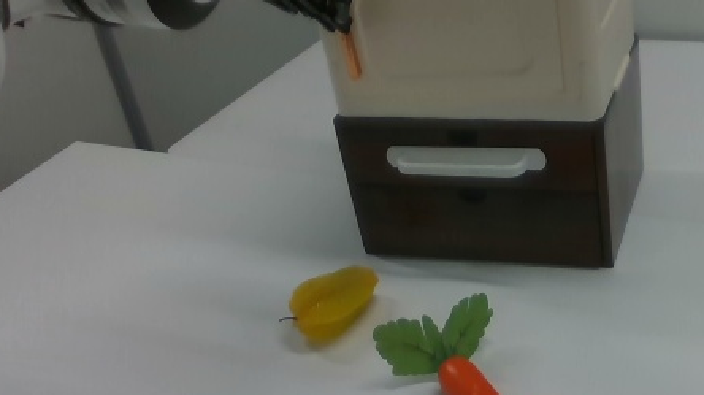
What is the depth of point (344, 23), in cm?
107.8
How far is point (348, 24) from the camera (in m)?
1.08
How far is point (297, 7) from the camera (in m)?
1.04
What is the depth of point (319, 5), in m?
1.03
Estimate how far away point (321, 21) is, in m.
1.08
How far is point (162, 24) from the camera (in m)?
0.82
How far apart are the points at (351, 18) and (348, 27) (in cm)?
1.1
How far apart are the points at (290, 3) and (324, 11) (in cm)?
3.6
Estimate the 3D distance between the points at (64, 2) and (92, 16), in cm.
2.5
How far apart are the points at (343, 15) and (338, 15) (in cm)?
0.7
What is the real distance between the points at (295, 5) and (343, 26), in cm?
6.8
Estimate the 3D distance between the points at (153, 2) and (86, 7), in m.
0.08
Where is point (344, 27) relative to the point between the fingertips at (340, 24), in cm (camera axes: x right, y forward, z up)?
0.8, -1.5, -0.7
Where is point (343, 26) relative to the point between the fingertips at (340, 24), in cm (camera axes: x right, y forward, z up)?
0.6, -1.8, -0.6
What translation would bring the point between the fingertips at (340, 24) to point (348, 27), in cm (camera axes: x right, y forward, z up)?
1.2, -1.7, -0.8
